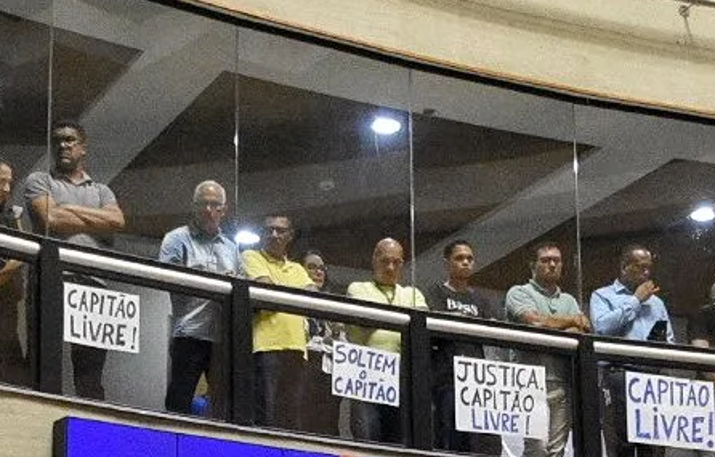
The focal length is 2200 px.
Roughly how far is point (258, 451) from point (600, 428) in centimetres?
235

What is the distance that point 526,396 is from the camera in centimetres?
1196

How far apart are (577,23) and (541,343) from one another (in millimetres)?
2230

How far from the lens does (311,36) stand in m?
12.4

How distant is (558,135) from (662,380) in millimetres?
1991

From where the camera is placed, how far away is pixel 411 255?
13.0 m

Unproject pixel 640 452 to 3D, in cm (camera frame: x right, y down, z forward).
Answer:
(158, 125, 1217)

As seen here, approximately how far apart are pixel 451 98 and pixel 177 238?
2.38 m

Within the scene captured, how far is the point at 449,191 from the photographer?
1352cm

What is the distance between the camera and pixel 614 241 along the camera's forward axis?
13.7 m

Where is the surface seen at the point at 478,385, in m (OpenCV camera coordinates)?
(0.65, 0.85, 11.79)

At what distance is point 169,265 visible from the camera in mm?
10926

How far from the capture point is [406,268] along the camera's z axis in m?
13.0

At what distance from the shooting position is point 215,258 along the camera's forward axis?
457 inches

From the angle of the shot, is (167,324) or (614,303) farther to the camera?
(614,303)

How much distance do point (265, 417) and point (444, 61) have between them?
275 cm

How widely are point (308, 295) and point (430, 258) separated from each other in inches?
75.1

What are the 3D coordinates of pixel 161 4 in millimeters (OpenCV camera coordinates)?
(-1053, -1207, 11963)

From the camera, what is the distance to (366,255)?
12.7 metres

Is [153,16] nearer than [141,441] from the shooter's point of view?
No

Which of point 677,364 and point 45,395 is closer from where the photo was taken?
point 45,395
